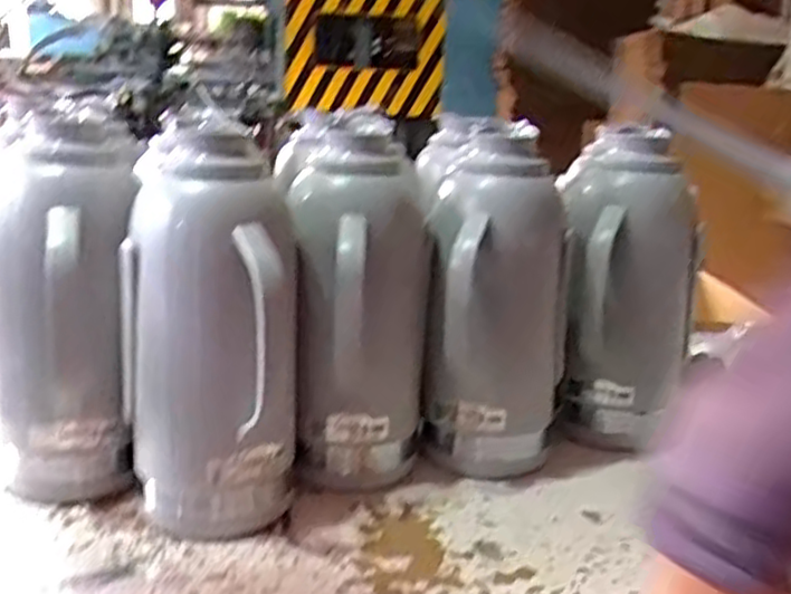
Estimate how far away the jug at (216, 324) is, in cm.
77.3
